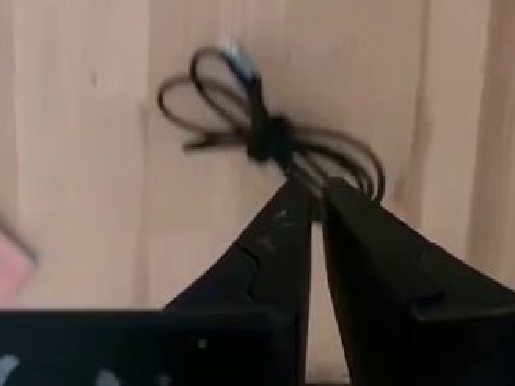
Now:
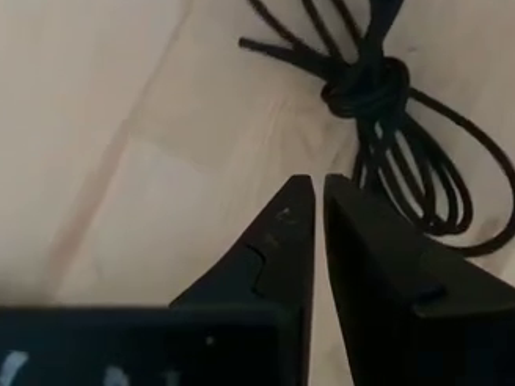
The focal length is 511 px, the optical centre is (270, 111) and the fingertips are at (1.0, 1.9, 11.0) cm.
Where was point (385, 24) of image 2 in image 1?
[258, 99]
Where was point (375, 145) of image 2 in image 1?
[290, 167]
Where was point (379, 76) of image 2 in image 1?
[271, 128]
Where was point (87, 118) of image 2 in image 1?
[116, 234]
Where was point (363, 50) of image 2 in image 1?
[254, 119]
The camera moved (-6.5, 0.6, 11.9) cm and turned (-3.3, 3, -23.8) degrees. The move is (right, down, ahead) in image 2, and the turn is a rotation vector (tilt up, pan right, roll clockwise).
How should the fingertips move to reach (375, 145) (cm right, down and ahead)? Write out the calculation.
In image 1: (290, 167)
Lens distortion: small
Without the rotation = (290, 167) rotated by (3.3, -3, 23.8) degrees = (246, 136)
Disparity in x = 246 − 375 = -129 px
Pixels from centre = 246 − 270 = -24 px
Depth = (focal length × move right − pixels from centre × move ahead) ÷ disparity = (511 × (-6.5) − (-24) × 11.9) ÷ (-129) = (-3321.5 − (-285.6)) ÷ (-129) = -3035.9 ÷ (-129) = 23.5 cm
Right of the camera = (x − centre x) × depth ÷ focal length = (375 − 270) × 23.5 ÷ 511 = 4.8 cm
Down from the camera = (y − centre y) × depth ÷ focal length = (145 − 111) × 23.5 ÷ 511 = 1.6 cm
From the fingertips = (right, down, depth) − fingertips = (4.8, 1.6, 23.5) − (1.0, 1.9, 11.0) = (3.8, -0.3, 12.5) cm
Is that point where the fingertips would close? no
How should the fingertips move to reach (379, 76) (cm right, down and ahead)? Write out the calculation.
In image 1: (271, 128)
Lens distortion: small
Without the rotation = (271, 128) rotated by (3.3, -3, 23.8) degrees = (244, 93)
Disparity in x = 244 − 379 = -135 px
Pixels from centre = 244 − 270 = -26 px
Depth = (focal length × move right − pixels from centre × move ahead) ÷ disparity = (511 × (-6.5) − (-26) × 11.9) ÷ (-135) = (-3321.5 − (-309.4)) ÷ (-135) = -3012.1 ÷ (-135) = 22.3 cm
Right of the camera = (x − centre x) × depth ÷ focal length = (379 − 270) × 22.3 ÷ 511 = 4.8 cm
Down from the camera = (y − centre y) × depth ÷ focal length = (76 − 111) × 22.3 ÷ 511 = -1.5 cm
From the fingertips = (right, down, depth) − fingertips = (4.8, -1.5, 22.3) − (1.0, 1.9, 11.0) = (3.8, -3.4, 11.3) cm
Is that point where the fingertips would close? no
